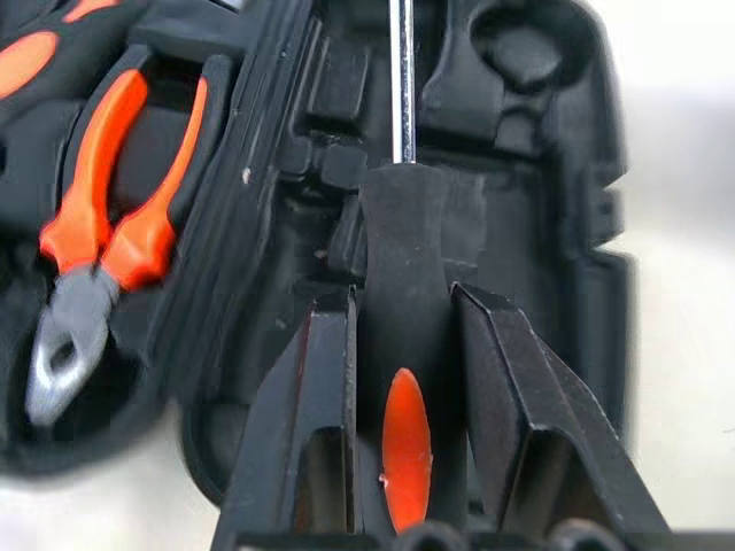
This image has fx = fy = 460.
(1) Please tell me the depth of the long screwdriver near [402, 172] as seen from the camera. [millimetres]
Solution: Close to 104 mm.
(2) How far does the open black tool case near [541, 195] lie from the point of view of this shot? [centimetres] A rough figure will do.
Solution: The depth is 19 cm.
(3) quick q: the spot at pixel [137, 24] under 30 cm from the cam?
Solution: yes
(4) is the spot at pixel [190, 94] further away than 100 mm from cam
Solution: yes
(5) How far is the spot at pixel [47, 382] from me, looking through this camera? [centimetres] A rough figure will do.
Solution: Estimated at 14 cm.
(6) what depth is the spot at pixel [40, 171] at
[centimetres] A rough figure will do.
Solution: Looks like 16 cm.
